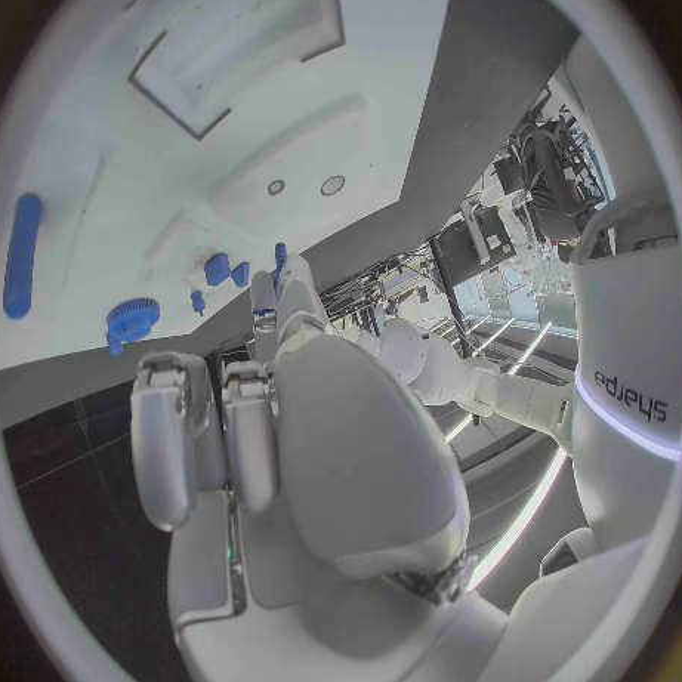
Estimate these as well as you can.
the spot at 292,212 or the spot at 391,241 farther away	the spot at 391,241
farther object (the spot at 203,166 | the spot at 338,278)	the spot at 338,278
closest to lens, the spot at 293,219 or the spot at 478,264	the spot at 293,219
camera-to-spot at 267,225 distance	0.161 metres
3D distance between the spot at 391,241 and the spot at 203,166	0.408 metres
spatial distance the spot at 478,264 to the spot at 267,225	1.391 metres
